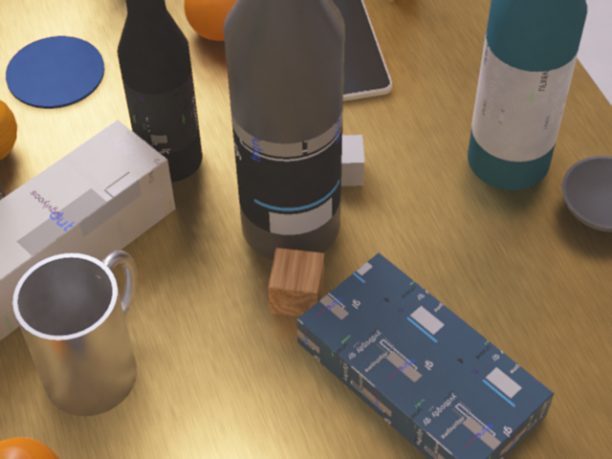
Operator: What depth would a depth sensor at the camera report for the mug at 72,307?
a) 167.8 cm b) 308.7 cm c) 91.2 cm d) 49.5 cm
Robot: c
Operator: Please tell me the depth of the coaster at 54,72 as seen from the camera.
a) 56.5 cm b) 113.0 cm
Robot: b
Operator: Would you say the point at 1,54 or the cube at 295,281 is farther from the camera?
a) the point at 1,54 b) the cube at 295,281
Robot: a
